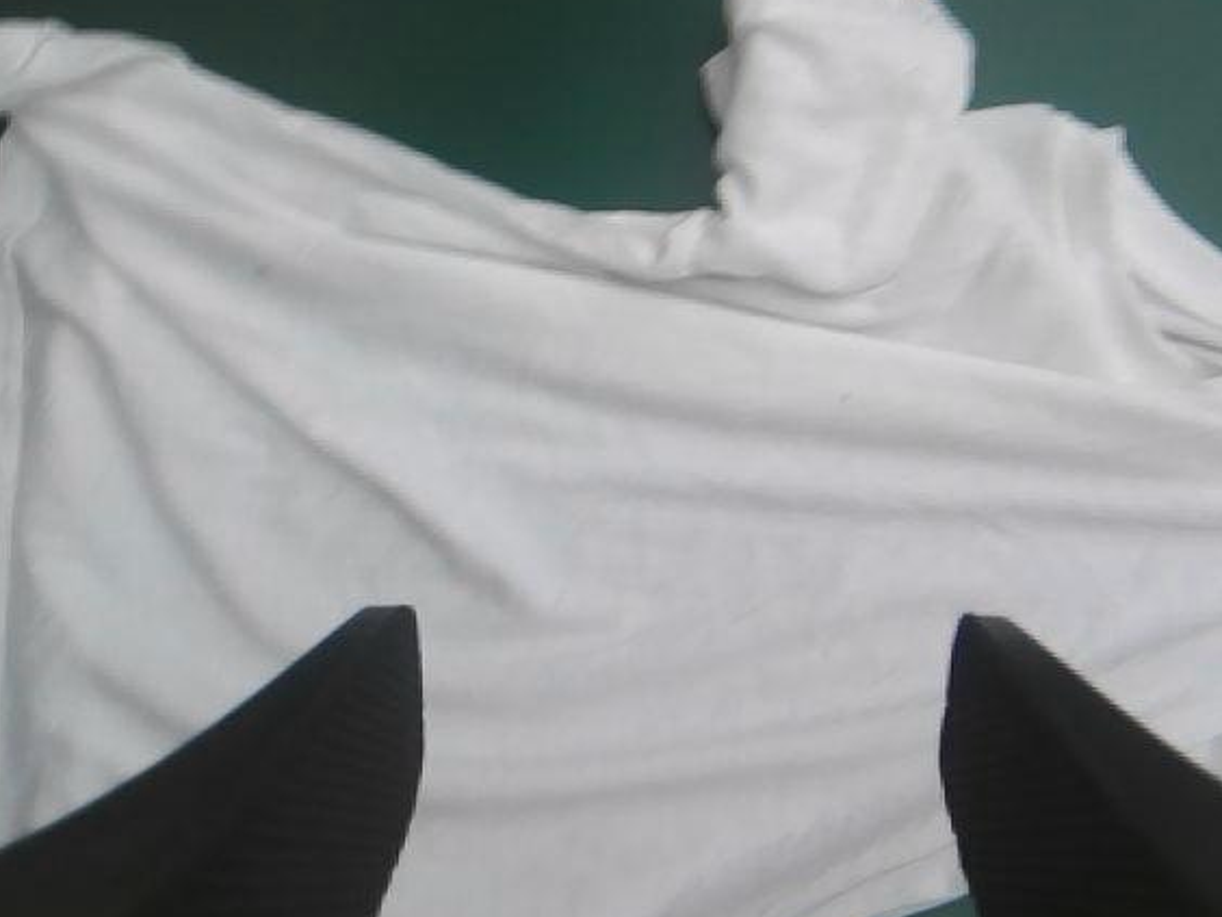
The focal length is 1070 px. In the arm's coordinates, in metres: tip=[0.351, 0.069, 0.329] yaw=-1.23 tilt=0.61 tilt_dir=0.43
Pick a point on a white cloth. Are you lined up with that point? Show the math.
White cloth: at (687, 475)
Spot straight below the gripper: (714, 678)
Gap right in the picture ≈ -0.010 m
Gap up in the picture ≈ 0.067 m
Picture right, in the arm's axes = (cos(yaw), sin(yaw)) = (cos(-1.23), sin(-1.23)) = (0.334, -0.942)
Picture up, in the arm's axes = (-sin(yaw), cos(yaw)) = (0.942, 0.334)
Move = gap right · picture right + gap up · picture up = -0.010 · (0.334, -0.942) + 0.067 · (0.942, 0.334) = (0.060, 0.032) m
Target = tip + move = (0.351, 0.069) + (0.060, 0.032) = (0.411, 0.101) m
Distance to move = √(0.060² + 0.032²) = 0.068 m
Lined up (within 0.02 m)? 0.068 ≥ 0.02, so no
